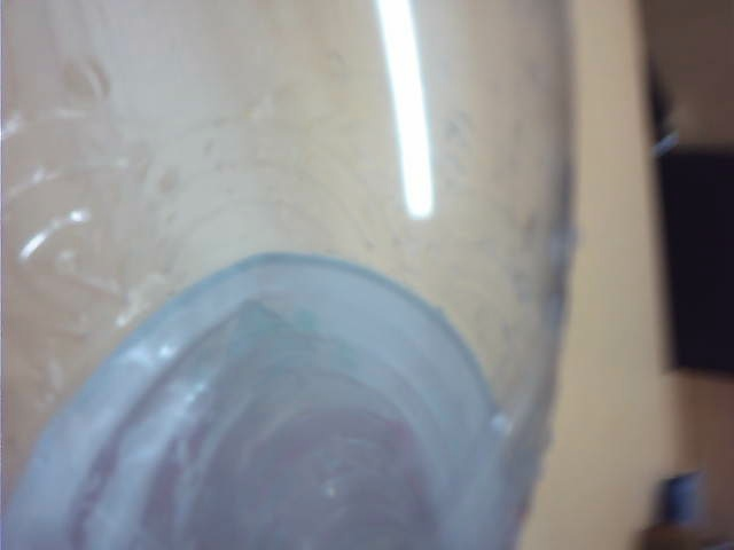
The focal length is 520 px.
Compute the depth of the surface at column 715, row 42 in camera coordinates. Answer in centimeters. Around 99.3 cm
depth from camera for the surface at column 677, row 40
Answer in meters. Around 1.025 m
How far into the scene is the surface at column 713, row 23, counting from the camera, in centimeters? Around 97.5 cm
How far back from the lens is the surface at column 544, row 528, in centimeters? Around 46.4 cm
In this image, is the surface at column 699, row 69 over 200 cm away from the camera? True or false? False
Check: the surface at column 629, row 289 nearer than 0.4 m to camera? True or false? False
